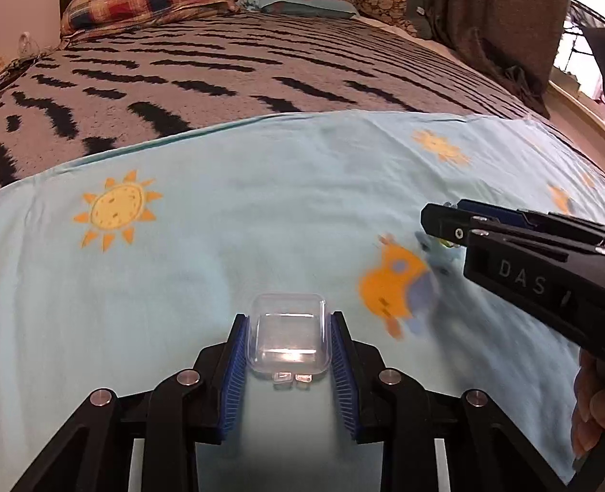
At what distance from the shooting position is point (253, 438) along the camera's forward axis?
0.097 meters

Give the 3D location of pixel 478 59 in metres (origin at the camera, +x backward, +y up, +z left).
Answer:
(-0.865, 0.754, -0.722)

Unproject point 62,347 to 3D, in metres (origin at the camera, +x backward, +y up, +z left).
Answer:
(-0.103, -0.050, 0.117)

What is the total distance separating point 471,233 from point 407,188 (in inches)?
4.90

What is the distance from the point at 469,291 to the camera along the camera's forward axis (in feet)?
0.513

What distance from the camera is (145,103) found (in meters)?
0.284

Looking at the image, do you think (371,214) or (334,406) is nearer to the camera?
(334,406)

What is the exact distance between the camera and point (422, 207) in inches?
7.79

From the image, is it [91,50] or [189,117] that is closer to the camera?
[189,117]

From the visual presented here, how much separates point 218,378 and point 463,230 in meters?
0.133

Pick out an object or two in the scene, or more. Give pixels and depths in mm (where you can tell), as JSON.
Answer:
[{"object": "small clear plastic box", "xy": [289, 337]}, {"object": "light blue sheet", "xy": [193, 275], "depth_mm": 143}]

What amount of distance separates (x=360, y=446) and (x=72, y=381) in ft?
0.428

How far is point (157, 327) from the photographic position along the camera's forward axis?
122mm

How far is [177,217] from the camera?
16.8 cm

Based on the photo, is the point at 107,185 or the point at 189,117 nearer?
the point at 107,185

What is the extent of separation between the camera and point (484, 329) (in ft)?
0.460

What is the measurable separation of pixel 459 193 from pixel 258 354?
0.638 feet

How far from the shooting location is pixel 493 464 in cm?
3.9
